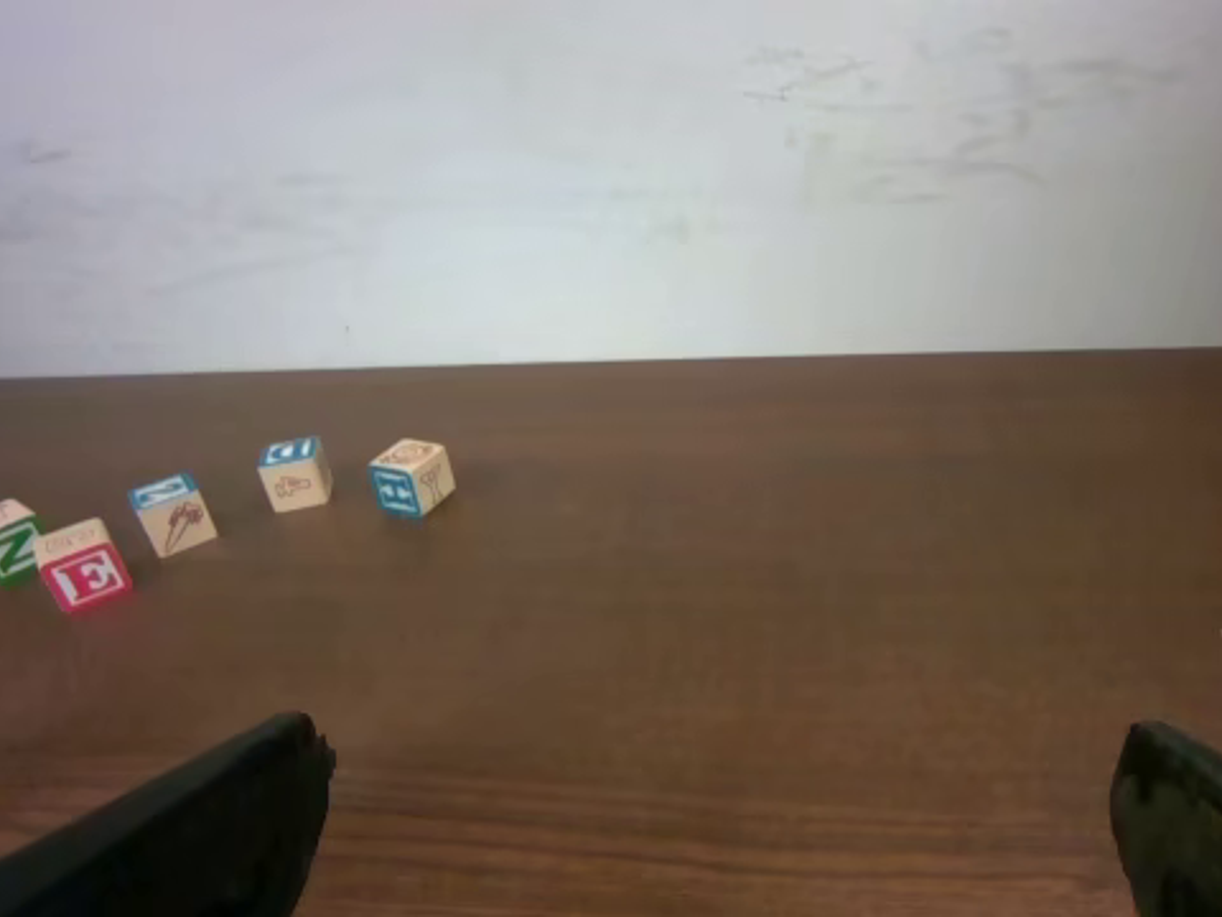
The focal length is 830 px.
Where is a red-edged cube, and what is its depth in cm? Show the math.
Position in the image: (80, 561)
Endpoints: (67, 528), (95, 601)
Size in the image = sqrt((95 - 67)^2 + (601 - 528)^2) = 78 px
True size: about 3.9 cm
Depth = focal length * true size / size in the image = 830 * 3.9 / 78 = 41.5 cm
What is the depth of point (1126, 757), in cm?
9.3
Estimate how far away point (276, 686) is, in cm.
34.9
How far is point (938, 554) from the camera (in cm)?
40.2
